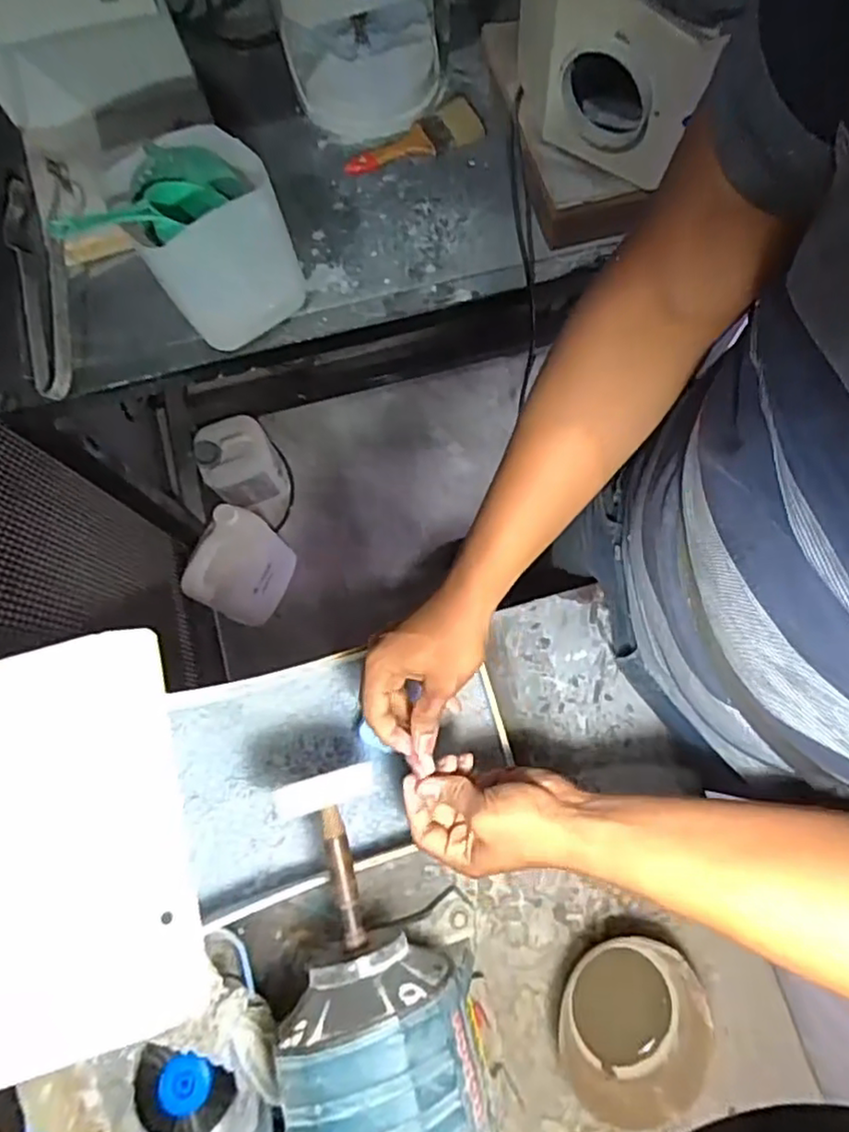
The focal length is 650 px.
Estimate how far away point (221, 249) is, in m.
0.66
